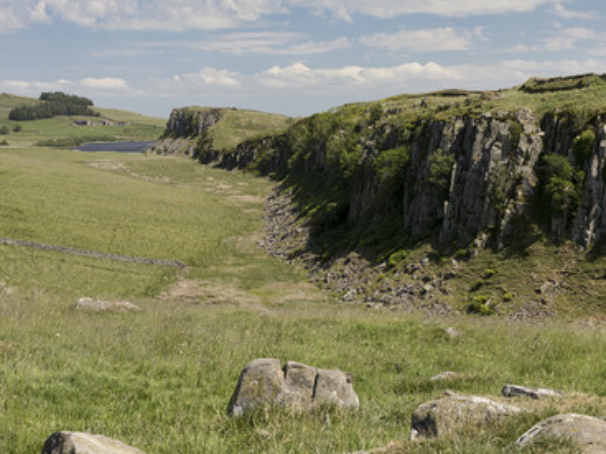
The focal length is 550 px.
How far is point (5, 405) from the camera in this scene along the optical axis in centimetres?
1153

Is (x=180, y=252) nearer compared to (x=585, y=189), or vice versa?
(x=585, y=189)

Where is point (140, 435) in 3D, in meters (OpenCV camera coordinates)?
(-2.90, 3.72, 10.08)

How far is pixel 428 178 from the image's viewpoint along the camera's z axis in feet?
173

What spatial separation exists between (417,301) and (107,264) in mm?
32570

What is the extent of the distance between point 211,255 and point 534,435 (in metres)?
60.2

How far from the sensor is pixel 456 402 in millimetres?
9015

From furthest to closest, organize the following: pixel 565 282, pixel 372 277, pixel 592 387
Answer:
1. pixel 372 277
2. pixel 565 282
3. pixel 592 387

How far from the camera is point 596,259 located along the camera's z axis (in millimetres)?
39454

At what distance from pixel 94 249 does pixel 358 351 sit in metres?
51.1

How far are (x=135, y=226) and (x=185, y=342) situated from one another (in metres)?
59.5

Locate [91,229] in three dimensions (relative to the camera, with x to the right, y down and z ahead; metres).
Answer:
(-26.74, 0.24, 70.08)

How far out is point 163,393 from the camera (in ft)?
43.0

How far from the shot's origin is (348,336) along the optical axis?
21.6 meters

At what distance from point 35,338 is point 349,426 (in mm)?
12222

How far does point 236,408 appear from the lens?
36.5ft

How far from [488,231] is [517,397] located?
123 ft

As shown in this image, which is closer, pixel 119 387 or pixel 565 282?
pixel 119 387

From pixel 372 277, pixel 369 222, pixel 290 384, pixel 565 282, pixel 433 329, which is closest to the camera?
pixel 290 384

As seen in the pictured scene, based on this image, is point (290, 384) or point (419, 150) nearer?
point (290, 384)

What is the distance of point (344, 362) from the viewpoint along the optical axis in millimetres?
17162

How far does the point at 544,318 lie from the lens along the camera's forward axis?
36.7 metres

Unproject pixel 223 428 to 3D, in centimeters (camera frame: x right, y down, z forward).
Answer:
(-148, 375, 1043)
